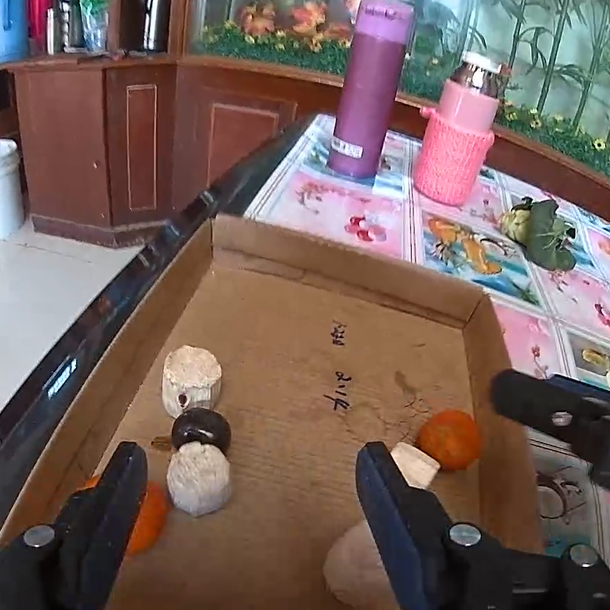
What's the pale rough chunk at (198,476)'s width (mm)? 25 mm
